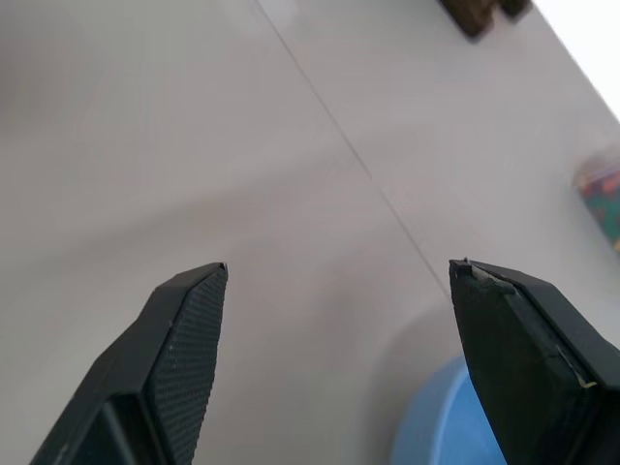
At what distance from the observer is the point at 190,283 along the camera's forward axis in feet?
0.262

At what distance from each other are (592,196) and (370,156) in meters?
0.277

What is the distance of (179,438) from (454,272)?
0.073 m

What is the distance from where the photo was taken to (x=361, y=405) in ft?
0.590

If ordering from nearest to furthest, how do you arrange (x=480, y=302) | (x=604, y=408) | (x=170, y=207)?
1. (x=604, y=408)
2. (x=480, y=302)
3. (x=170, y=207)

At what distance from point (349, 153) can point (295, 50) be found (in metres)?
0.084

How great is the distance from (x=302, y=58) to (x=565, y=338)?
0.253 meters

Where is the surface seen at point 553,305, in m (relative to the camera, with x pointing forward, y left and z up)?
(0.068, -0.045, -0.013)

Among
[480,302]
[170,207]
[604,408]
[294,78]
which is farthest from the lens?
[294,78]

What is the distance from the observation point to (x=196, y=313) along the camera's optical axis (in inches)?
3.04

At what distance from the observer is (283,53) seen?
0.855 feet

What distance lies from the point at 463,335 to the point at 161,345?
6.7 centimetres

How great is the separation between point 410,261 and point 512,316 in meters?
0.177

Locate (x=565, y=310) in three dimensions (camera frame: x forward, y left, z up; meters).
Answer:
(0.067, -0.046, -0.014)

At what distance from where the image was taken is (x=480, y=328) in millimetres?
80

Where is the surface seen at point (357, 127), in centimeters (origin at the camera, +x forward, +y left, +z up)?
(26.7, -3.7, 7.3)

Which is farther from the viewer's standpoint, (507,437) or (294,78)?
(294,78)

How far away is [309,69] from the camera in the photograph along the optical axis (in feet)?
0.875

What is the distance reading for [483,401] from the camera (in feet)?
0.258

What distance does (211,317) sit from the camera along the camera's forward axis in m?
0.088

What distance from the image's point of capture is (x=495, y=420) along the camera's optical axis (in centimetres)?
7.3

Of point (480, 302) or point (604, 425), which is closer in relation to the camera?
point (604, 425)
